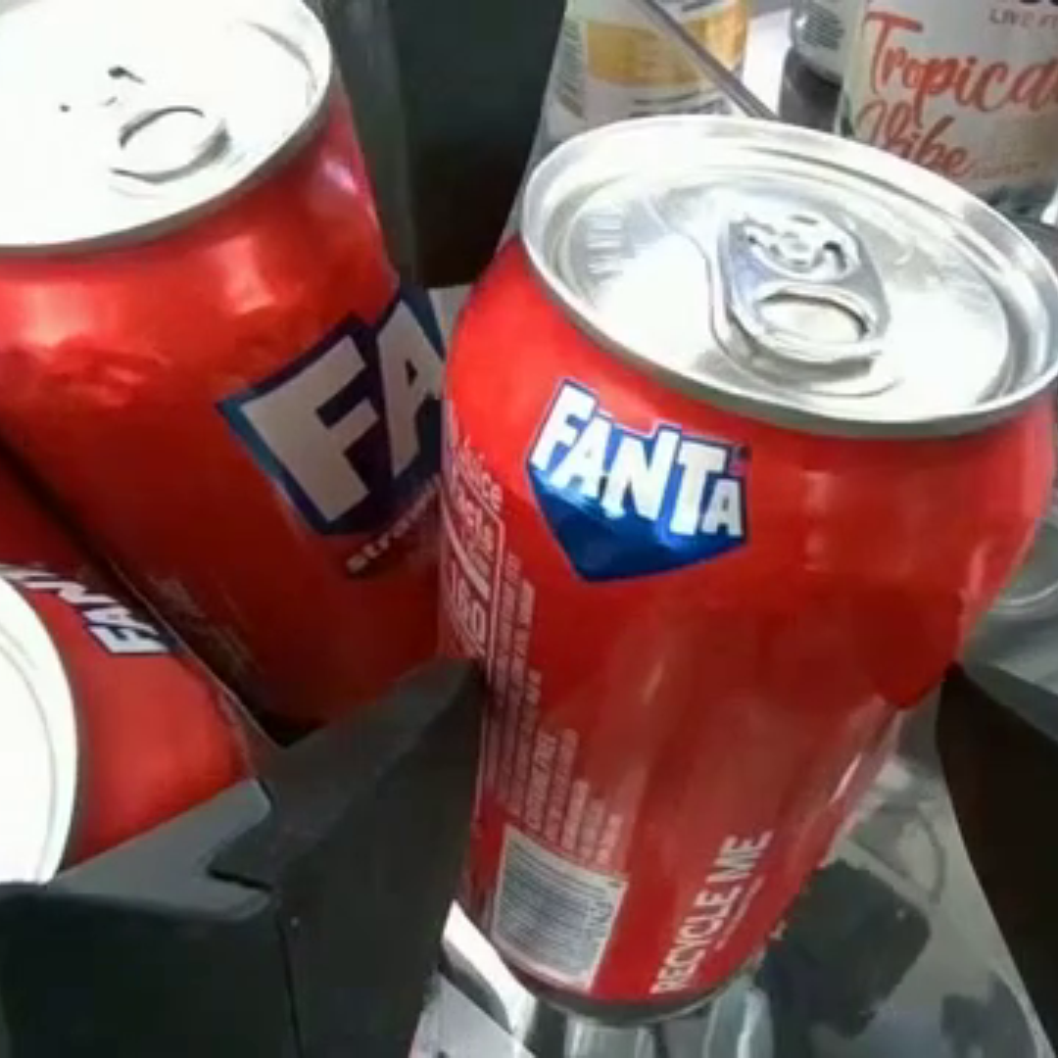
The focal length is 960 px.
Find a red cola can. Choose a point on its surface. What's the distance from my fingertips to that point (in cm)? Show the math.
Where the fingertips would meet: pixel (709, 705), depth ≈ 11.0 cm
Red cola can: pixel (765, 336), depth ≈ 7.7 cm
Ahead = object depth - fingertip depth = 7.7 - 11.0 = -3.3 cm
Right of the fingertips ≈ 0.1 cm
Down from the fingertips ≈ -3.5 cm
Straight-line distance = √(ahead² + right² + down²) = √((-3.3)² + 0.1² + (-3.5)²) = 4.8 cm
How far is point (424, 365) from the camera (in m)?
0.127
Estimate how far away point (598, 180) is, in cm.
9.1
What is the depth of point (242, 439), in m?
0.113
